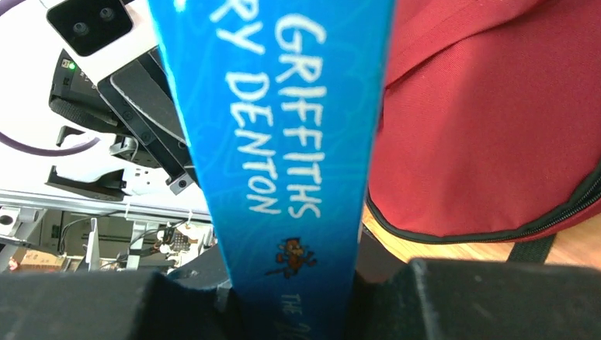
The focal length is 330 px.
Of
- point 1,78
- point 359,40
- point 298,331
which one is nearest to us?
point 359,40

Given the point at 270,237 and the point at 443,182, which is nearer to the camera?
the point at 270,237

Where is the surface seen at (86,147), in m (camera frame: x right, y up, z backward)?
(-0.297, 0.032, -0.458)

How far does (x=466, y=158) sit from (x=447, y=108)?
0.047 m

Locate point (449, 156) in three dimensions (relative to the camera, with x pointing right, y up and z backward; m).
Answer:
(0.127, 0.012, -0.282)

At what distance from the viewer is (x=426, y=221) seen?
0.298 meters

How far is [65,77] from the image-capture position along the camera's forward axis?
0.261 metres

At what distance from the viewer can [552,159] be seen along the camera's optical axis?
0.746 feet

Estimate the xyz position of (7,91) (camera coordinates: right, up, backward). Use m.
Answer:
(-0.572, 0.152, -0.641)

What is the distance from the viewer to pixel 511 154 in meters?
0.244

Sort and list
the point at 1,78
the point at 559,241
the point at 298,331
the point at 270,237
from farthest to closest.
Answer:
the point at 1,78 > the point at 559,241 > the point at 298,331 > the point at 270,237

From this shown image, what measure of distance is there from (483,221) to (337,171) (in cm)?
24.4

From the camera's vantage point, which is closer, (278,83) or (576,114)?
(278,83)

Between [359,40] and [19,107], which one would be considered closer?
[359,40]

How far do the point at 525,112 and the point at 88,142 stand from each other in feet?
1.657

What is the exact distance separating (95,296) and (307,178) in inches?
1.46

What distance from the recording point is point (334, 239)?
7.2 cm

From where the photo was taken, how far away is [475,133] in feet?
0.857

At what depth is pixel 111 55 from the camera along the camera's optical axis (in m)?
0.215

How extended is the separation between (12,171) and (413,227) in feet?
2.776

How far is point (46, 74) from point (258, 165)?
0.774m

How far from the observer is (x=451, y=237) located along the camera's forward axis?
278 mm

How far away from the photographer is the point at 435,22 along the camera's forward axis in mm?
300
